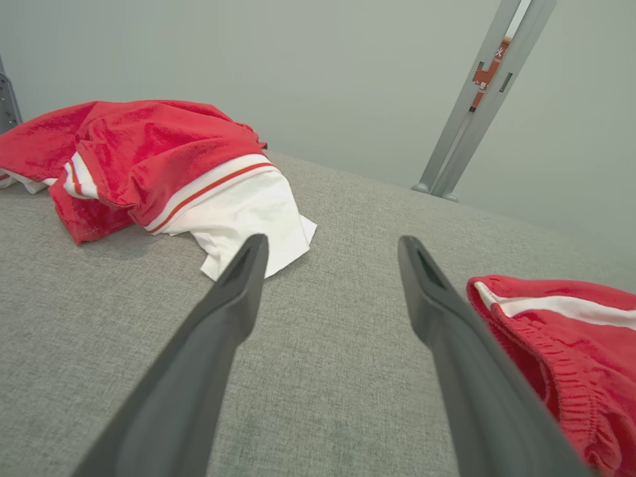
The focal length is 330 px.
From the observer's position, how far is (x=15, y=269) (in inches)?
8.13

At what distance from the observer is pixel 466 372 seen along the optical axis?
0.066 metres

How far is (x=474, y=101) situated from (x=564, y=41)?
163 mm

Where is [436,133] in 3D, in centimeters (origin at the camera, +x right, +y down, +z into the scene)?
(24.5, -21.6, 65.3)

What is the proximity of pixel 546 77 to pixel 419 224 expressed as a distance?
460mm

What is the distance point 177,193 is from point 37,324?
118 millimetres

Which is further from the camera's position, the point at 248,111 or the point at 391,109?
the point at 248,111

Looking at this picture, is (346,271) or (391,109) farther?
(391,109)

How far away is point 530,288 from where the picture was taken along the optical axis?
24.5 centimetres

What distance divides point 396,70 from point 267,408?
0.610m

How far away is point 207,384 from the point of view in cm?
6.5

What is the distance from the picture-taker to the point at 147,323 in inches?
7.70

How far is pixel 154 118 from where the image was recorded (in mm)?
271

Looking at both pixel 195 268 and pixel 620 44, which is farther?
pixel 620 44

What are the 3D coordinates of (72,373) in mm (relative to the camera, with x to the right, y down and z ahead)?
(-128, 71, 168)

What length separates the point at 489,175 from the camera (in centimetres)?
68.3

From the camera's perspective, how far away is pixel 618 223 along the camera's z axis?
0.696 meters
